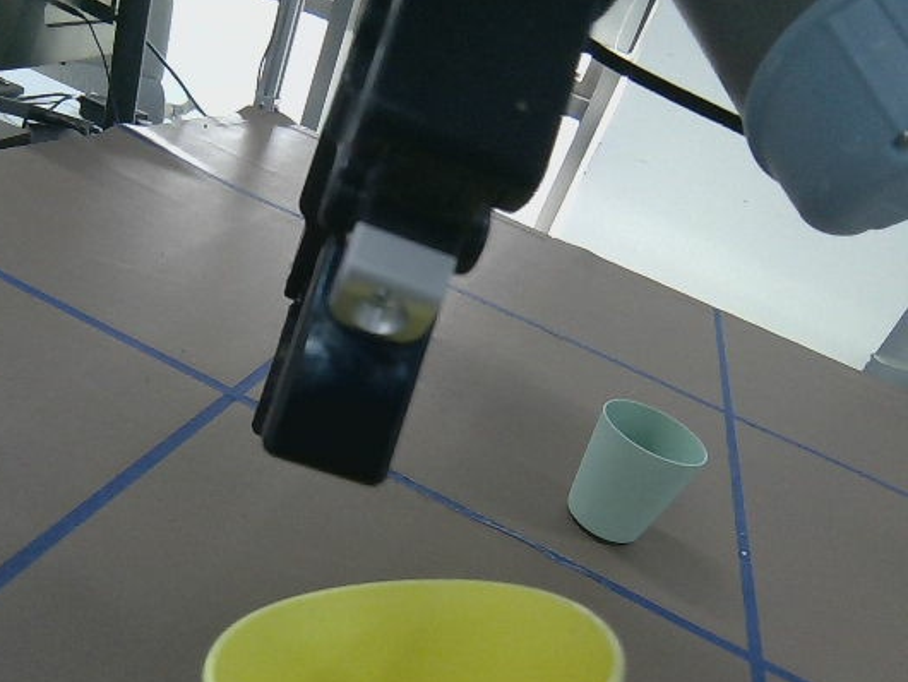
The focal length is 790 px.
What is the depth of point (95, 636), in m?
0.38
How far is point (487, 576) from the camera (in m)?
0.51
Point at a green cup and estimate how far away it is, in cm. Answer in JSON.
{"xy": [643, 454], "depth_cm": 53.4}
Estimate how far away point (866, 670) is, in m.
0.55
